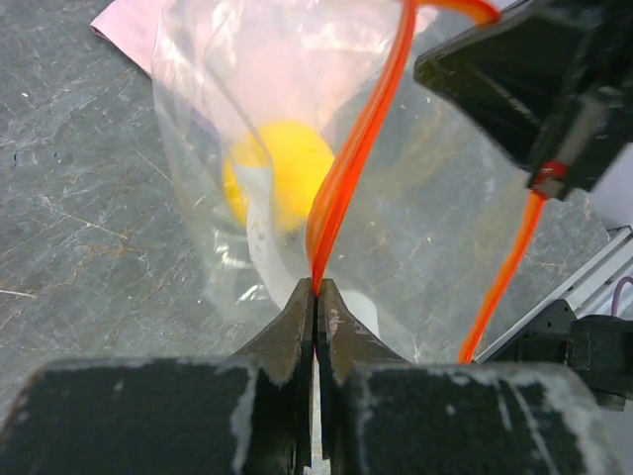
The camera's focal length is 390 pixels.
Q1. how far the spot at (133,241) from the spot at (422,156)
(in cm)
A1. 36.4

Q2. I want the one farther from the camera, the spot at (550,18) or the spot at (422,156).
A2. spot at (422,156)

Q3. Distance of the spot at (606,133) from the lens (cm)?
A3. 12.0

